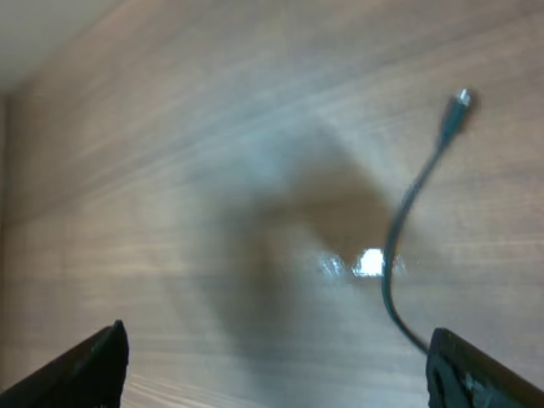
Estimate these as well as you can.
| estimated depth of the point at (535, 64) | 254 millimeters. |
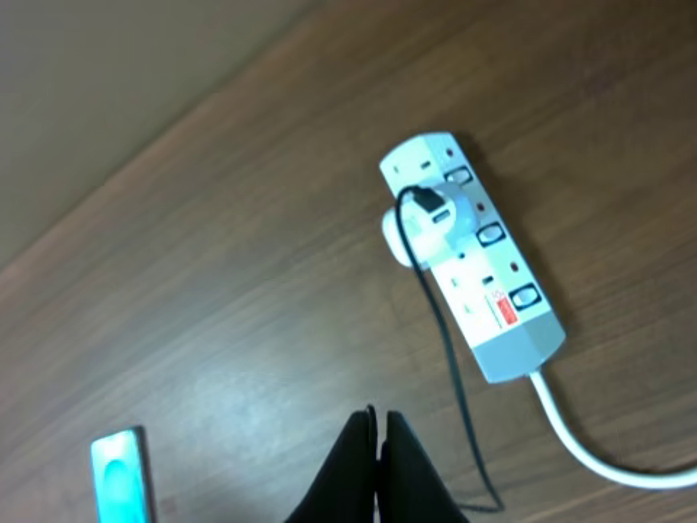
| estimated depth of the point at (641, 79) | 341 millimeters. |
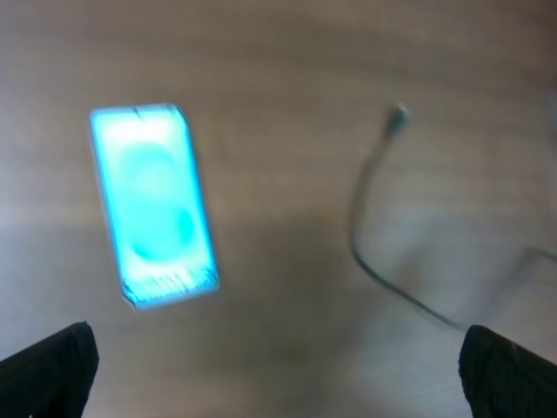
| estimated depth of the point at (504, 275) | 441 millimeters. |
